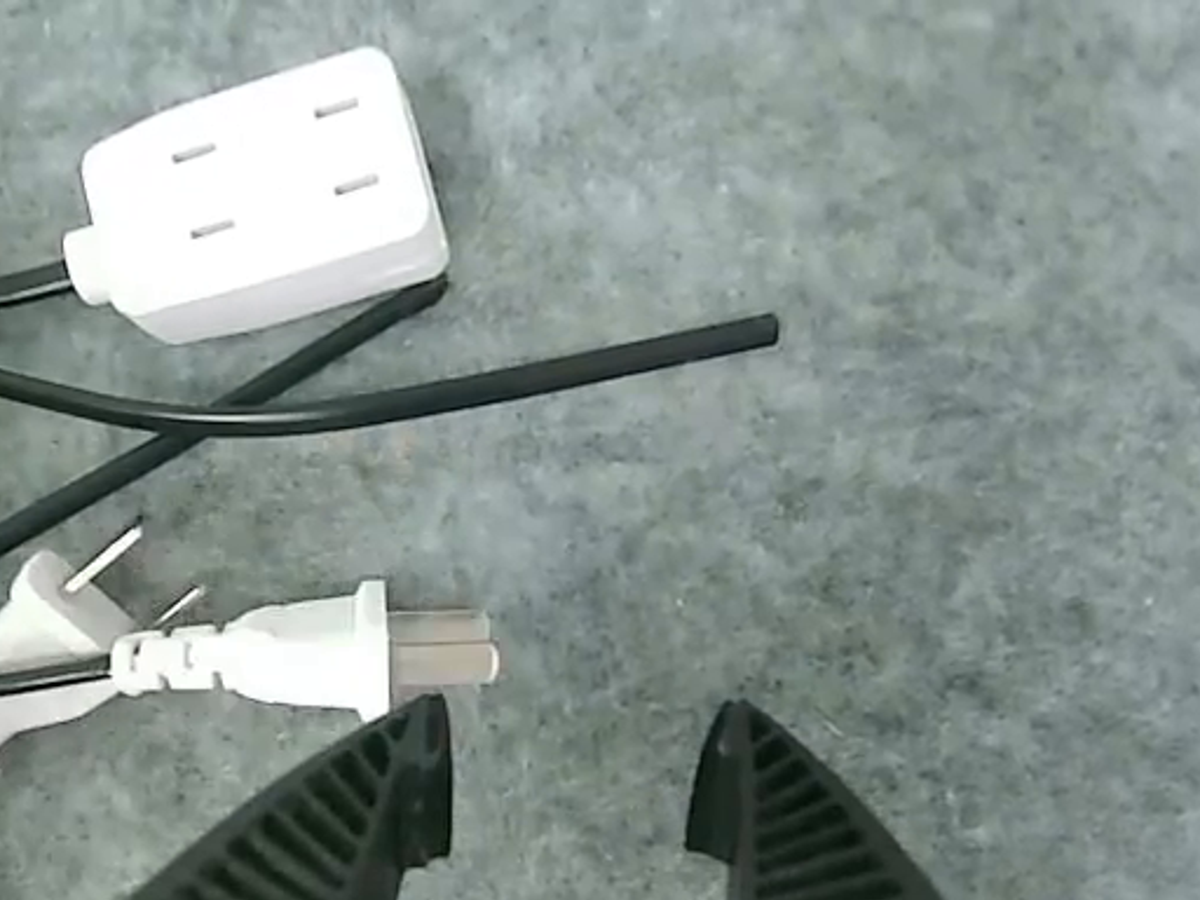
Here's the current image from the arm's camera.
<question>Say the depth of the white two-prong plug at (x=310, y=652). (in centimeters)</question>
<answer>Around 14.9 cm.</answer>
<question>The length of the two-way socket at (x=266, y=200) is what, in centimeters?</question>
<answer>I'd put the two-way socket at (x=266, y=200) at 5.8 cm.</answer>
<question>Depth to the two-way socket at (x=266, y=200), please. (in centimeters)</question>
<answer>Roughly 15.3 cm from the viewpoint.</answer>
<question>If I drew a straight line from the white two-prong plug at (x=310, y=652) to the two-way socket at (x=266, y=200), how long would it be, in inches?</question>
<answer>About 2.6 in.</answer>
